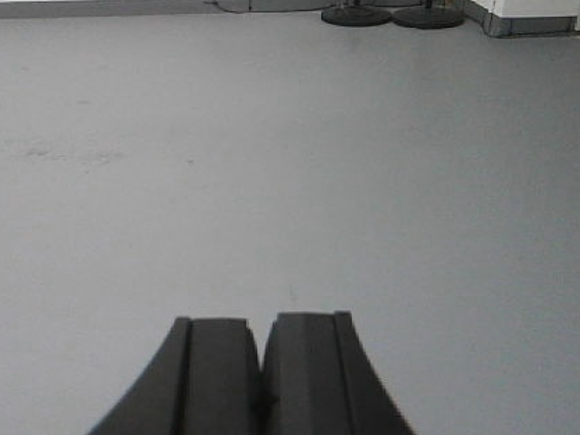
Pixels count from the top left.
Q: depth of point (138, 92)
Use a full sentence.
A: From the lens, point (138, 92) is about 2.72 meters away.
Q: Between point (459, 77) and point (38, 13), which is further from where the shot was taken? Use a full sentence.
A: Of the two, point (38, 13) and point (459, 77), the farther is point (38, 13).
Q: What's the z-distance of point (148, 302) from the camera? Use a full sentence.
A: The camera is separated from point (148, 302) by 1.57 meters.
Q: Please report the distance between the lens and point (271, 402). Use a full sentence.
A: The distance between the lens and point (271, 402) is 0.12 meters.
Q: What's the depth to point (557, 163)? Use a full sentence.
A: Along the camera's viewing axis, point (557, 163) is 2.20 meters out.
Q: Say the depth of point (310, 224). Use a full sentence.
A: Point (310, 224) sits 1.86 meters from the camera.
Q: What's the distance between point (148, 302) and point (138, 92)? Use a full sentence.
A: The distance of point (148, 302) from point (138, 92) is about 1.38 meters.
